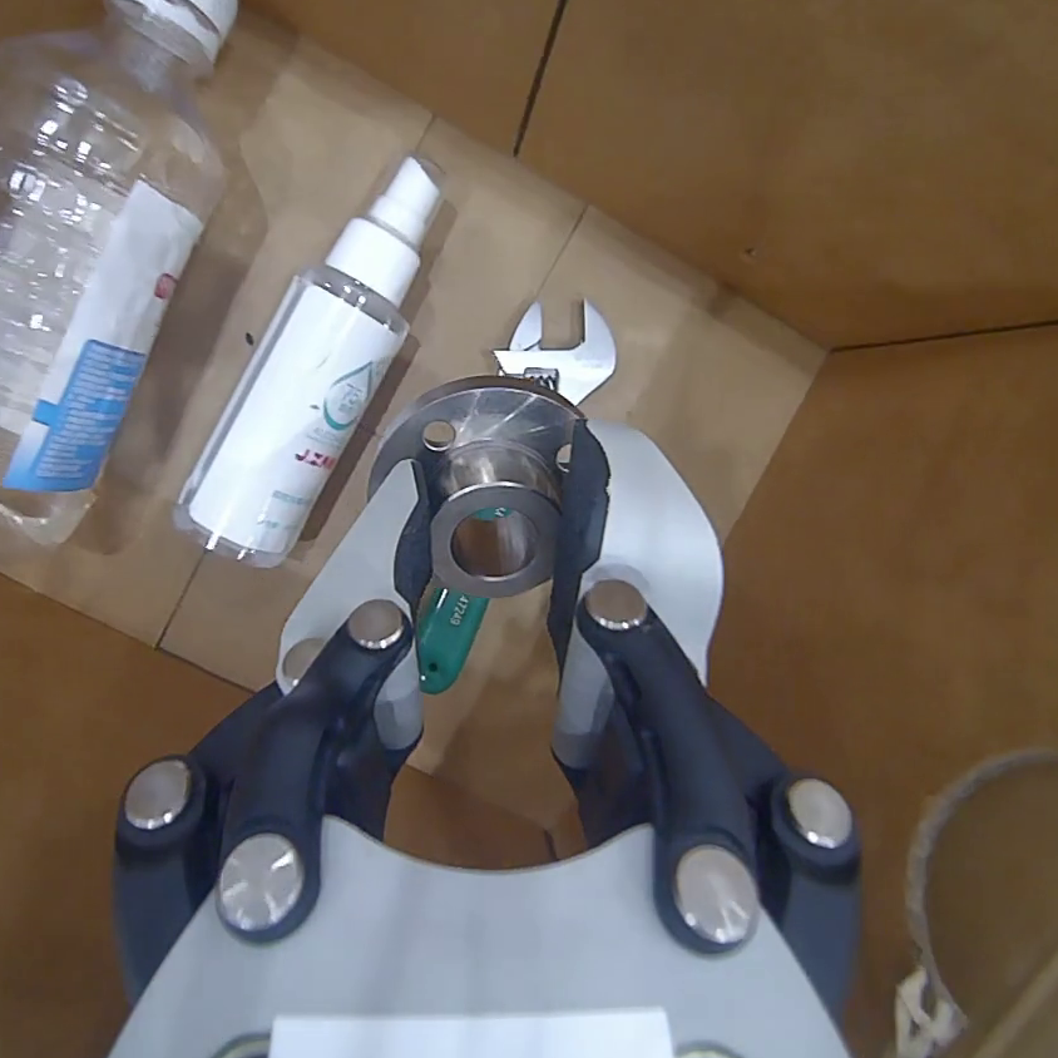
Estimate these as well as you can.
- The white spray bottle and the adjustable wrench: which one is nearer to the camera?
- The white spray bottle
- What's the white spray bottle's width?
- 3.7 cm
- Work out how long the white spray bottle is.
- 13.6 cm
- In this picture, how far from the camera is the metal flanged fitting?
- 12.5 cm
